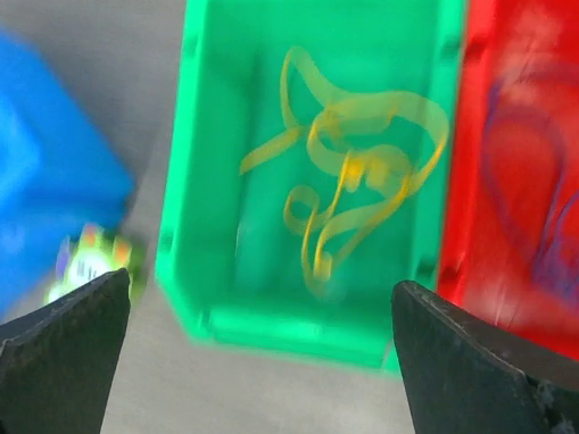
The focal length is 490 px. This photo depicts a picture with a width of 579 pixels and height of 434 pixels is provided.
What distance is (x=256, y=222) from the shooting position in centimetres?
29.1

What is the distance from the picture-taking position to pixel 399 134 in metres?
0.275

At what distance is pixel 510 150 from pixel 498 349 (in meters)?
0.199

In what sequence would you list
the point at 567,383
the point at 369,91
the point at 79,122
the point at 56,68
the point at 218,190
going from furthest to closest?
the point at 56,68
the point at 79,122
the point at 369,91
the point at 218,190
the point at 567,383

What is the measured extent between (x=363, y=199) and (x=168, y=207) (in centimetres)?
11.2

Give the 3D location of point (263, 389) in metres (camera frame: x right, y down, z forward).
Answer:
(-0.016, 0.102, 0.287)

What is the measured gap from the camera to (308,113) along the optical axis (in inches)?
11.27

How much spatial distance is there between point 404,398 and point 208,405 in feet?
0.379

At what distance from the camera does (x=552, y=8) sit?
0.680ft

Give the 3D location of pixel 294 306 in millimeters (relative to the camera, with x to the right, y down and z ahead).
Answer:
(2, 49, 270)

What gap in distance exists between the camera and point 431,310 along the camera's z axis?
0.116m

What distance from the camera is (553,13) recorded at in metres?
0.210

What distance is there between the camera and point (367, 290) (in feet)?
0.899

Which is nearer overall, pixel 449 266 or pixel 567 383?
pixel 567 383

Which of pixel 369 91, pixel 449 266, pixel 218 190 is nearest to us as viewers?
pixel 449 266

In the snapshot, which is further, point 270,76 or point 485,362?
point 270,76

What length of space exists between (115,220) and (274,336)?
133 mm

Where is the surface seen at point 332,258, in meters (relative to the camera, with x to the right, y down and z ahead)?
(0.024, 0.024, 0.280)

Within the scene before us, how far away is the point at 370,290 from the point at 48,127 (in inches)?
7.67

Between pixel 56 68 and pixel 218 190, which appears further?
pixel 56 68

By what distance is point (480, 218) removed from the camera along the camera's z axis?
0.265 m

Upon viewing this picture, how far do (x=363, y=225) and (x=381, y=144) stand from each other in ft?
0.151

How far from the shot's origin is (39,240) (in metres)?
0.273
